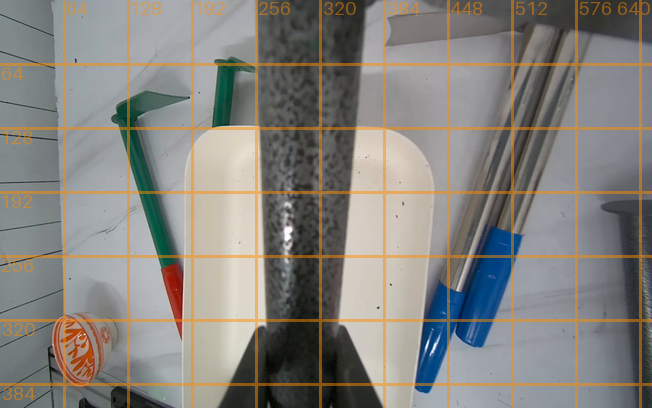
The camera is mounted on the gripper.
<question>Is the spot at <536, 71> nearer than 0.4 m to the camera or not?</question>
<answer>yes</answer>
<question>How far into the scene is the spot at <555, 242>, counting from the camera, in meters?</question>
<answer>0.265 m</answer>
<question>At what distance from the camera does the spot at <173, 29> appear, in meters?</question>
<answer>0.355 m</answer>
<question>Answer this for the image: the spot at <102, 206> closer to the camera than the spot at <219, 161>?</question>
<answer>no</answer>
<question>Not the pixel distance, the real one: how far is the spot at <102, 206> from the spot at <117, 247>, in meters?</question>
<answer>0.074 m</answer>
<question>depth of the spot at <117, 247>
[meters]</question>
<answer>0.415 m</answer>
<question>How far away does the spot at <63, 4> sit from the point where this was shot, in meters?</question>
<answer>0.411 m</answer>
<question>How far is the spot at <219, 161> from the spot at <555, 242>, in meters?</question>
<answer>0.361 m</answer>
